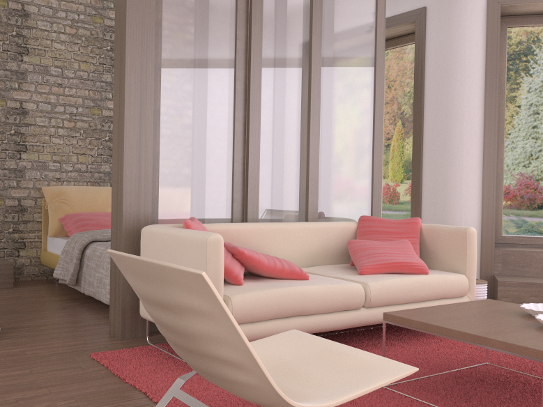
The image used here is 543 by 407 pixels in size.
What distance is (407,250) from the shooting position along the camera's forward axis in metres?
4.38

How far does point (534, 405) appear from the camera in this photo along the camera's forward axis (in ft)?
9.50

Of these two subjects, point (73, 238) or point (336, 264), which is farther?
point (73, 238)

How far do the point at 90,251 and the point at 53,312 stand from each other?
60 centimetres

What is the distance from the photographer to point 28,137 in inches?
248

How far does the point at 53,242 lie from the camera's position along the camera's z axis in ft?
20.2

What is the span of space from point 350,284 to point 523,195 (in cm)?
318

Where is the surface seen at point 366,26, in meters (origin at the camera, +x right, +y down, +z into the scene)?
(0.80, -1.48, 5.17)

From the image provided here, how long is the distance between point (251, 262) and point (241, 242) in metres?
0.54

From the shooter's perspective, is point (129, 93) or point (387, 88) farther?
point (387, 88)

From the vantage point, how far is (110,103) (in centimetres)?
681

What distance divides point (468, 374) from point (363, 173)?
219cm

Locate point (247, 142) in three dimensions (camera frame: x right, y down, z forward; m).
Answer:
(-0.18, -0.45, 4.58)

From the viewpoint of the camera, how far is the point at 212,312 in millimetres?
1714

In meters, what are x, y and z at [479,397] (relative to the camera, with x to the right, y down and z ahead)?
(0.99, 0.93, 2.99)

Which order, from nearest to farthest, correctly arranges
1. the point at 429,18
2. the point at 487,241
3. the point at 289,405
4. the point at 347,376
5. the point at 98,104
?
the point at 289,405, the point at 347,376, the point at 487,241, the point at 429,18, the point at 98,104

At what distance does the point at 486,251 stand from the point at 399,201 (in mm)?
1376

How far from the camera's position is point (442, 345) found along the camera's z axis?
4.00m

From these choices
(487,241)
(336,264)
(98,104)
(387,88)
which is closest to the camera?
(336,264)

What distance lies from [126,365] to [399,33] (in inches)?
196

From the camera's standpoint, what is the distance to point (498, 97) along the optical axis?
5.81 meters

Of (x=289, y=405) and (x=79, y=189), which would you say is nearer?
(x=289, y=405)

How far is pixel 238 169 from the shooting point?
15.0 feet
